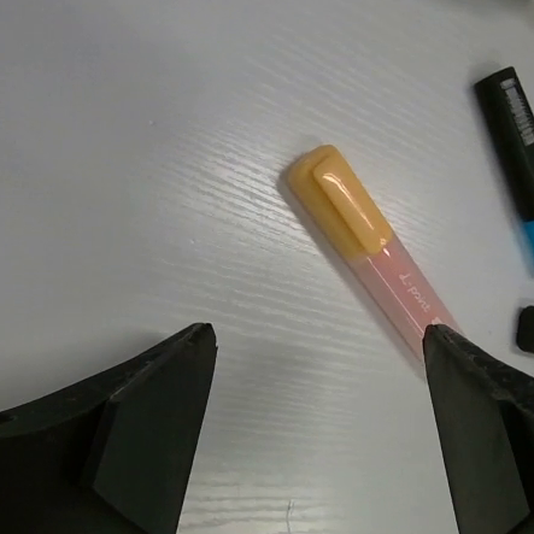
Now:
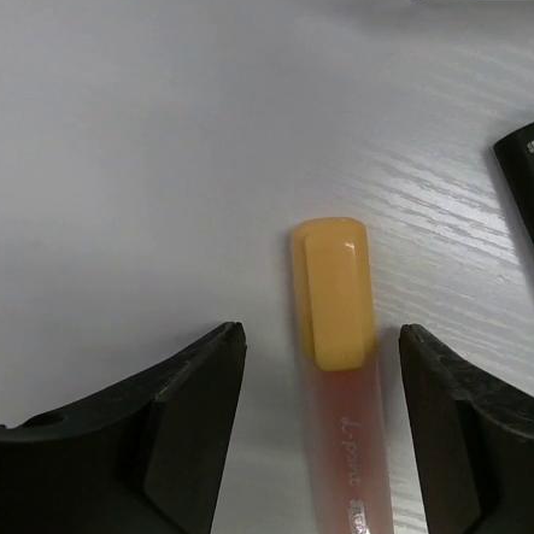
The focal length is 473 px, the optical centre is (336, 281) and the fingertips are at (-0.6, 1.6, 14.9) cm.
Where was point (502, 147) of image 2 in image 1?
[481, 85]
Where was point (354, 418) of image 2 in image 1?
[406, 274]
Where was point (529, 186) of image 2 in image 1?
[499, 111]
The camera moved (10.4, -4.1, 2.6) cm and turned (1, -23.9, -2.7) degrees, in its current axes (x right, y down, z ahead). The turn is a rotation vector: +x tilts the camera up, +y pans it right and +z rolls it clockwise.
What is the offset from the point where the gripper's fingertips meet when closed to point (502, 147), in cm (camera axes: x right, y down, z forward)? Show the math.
Same point in image 1: (481, 85)
Lens distortion: small
With the camera's turn undone = (481, 85) rotated by (-1, 23.9, 2.7) degrees = (757, 58)
Parallax in x = 757 - 502 = 255 px
Pixels from centre = 757 - 336 = 421 px
Depth = (focal length * move right - pixels from centre * move ahead) / parallax = (473 * 10.4 - 421 * 2.6) / 255 = (4919.2 - 1094.6) / 255 = 3824.6 / 255 = 15.0 cm
Right of the camera = (x - centre x) * depth / focal length = (502 - 336) * 15.0 / 473 = 5.3 cm
Down from the camera = (y - centre y) * depth / focal length = (147 - 281) * 15.0 / 473 = -4.2 cm
Offset = (right, down, depth) - fingertips = (5.3, -4.2, 15.0) - (-0.6, 1.6, 14.9) = (5.9, -5.8, 0.1) cm
Between the fingers? no
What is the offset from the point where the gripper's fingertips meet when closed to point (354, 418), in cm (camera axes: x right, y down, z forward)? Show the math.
Same point in image 1: (406, 274)
Lens distortion: small
With the camera's turn undone = (406, 274) rotated by (-1, 23.9, 2.7) degrees = (635, 291)
Parallax in x = 635 - 354 = 281 px
Pixels from centre = 635 - 336 = 299 px
Depth = (focal length * move right - pixels from centre * move ahead) / parallax = (473 * 10.4 - 299 * 2.6) / 281 = (4919.2 - 777.4) / 281 = 4141.8 / 281 = 14.7 cm
Right of the camera = (x - centre x) * depth / focal length = (354 - 336) * 14.7 / 473 = 0.6 cm
Down from the camera = (y - centre y) * depth / focal length = (418 - 281) * 14.7 / 473 = 4.3 cm
Offset = (right, down, depth) - fingertips = (0.6, 4.3, 14.7) - (-0.6, 1.6, 14.9) = (1.2, 2.7, -0.2) cm
Between the fingers? maybe
